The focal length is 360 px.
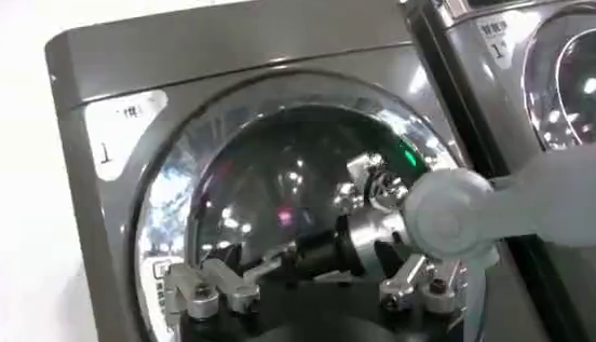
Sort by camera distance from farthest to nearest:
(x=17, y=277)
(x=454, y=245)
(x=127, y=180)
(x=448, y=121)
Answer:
(x=17, y=277), (x=448, y=121), (x=127, y=180), (x=454, y=245)

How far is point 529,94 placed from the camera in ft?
2.441

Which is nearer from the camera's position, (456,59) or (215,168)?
(215,168)

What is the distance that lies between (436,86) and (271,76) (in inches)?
13.47

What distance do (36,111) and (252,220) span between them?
1.035 metres

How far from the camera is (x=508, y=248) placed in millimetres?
663

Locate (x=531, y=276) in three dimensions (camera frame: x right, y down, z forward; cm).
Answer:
(45.1, 20.5, 68.8)

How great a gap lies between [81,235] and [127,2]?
3.856 ft

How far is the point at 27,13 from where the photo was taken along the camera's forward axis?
1.251 meters

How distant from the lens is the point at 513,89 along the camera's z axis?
73.7 cm

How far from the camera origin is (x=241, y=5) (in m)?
0.641

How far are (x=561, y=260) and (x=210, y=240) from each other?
2.087 feet

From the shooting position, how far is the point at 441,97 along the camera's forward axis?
0.708 metres

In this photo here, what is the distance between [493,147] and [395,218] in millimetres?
453

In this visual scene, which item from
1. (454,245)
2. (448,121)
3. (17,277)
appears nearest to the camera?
(454,245)

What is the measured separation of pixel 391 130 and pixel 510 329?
1.320 ft

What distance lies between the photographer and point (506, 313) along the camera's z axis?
2.040 feet

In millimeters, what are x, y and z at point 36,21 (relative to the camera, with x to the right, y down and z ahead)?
(-934, -535, 1250)

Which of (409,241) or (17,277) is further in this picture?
(17,277)

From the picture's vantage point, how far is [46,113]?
1167 millimetres

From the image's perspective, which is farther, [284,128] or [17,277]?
[17,277]

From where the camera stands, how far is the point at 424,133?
632mm

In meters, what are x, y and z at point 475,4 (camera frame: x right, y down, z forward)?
(0.385, -0.360, 0.767)
